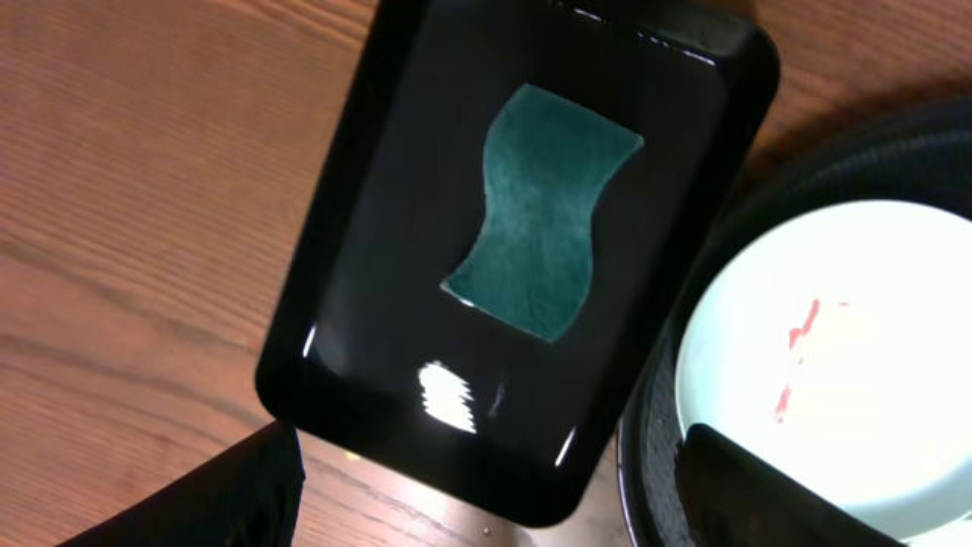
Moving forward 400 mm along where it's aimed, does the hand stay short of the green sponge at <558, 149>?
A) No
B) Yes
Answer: A) No
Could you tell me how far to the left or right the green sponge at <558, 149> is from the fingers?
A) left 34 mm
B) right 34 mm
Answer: B) right 34 mm
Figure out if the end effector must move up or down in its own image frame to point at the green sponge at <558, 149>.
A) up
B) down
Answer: A) up
